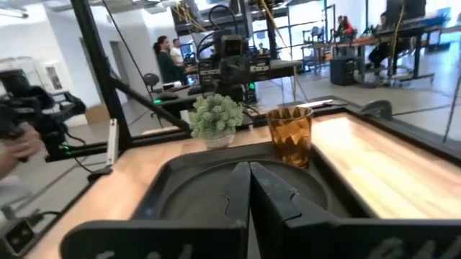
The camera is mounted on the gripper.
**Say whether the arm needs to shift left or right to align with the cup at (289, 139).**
Should be right.

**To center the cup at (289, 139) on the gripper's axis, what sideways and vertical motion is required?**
The gripper should go 10.6cm right and 11.9cm down.

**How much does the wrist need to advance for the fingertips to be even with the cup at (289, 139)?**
32.2cm from the fingertips.

